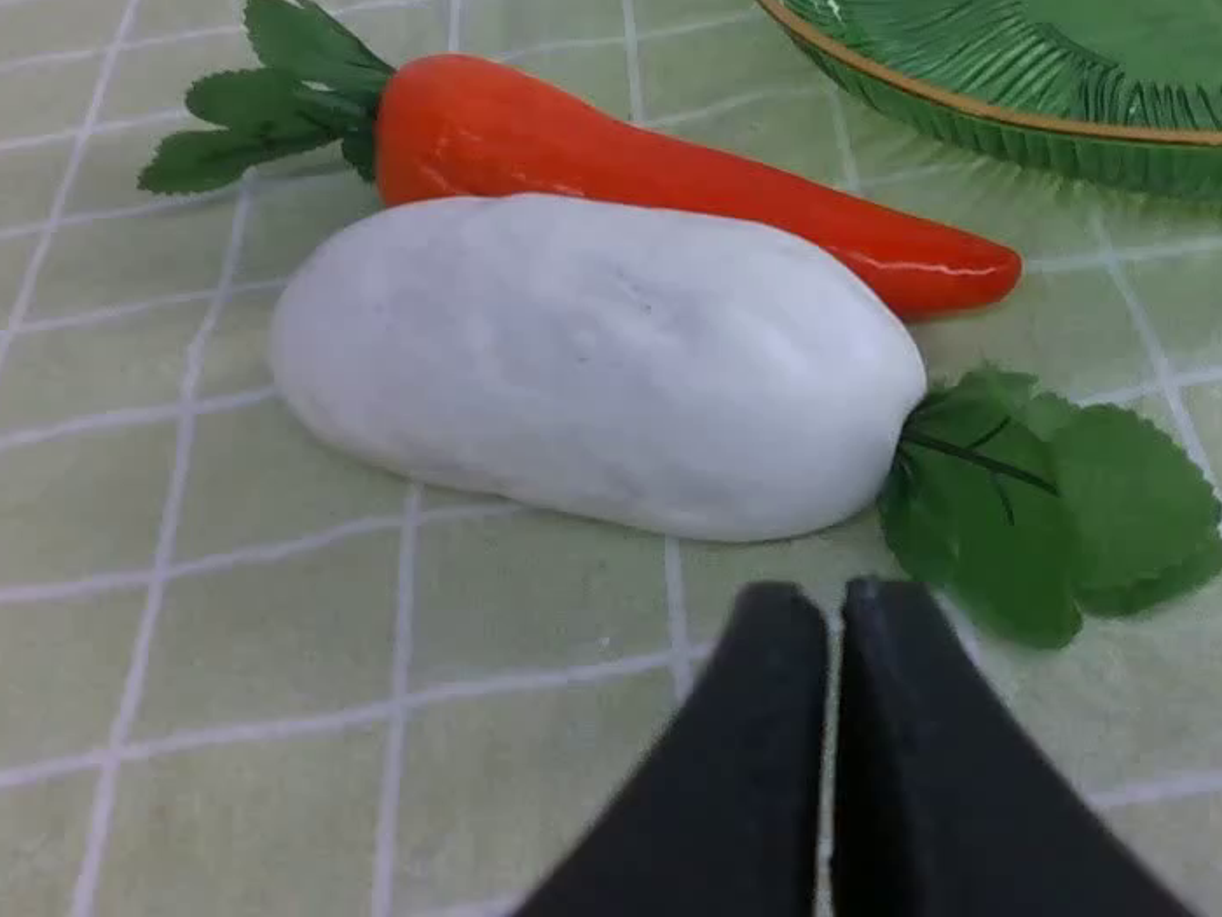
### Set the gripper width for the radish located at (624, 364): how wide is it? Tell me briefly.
The radish located at (624, 364): about 54 millimeters.

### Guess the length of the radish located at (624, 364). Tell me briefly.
Around 117 millimeters, longest side.

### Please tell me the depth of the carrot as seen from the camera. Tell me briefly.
Roughly 329 millimeters from the viewpoint.

